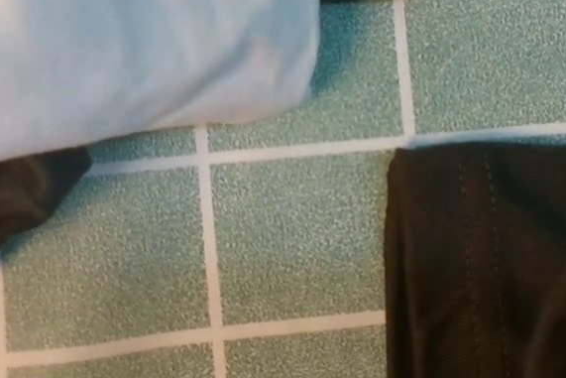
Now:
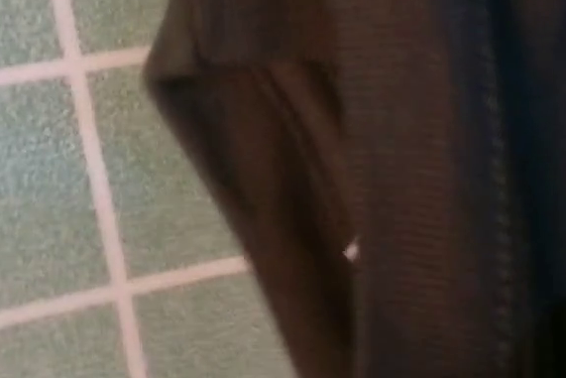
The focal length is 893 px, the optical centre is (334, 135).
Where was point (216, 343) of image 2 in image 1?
out of view
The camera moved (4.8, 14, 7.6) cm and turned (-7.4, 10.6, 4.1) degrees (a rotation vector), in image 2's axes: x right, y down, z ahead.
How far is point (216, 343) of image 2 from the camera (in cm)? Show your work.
Match in image 1: out of view, so can't triangulate
Depth by eye: about 15.9 cm
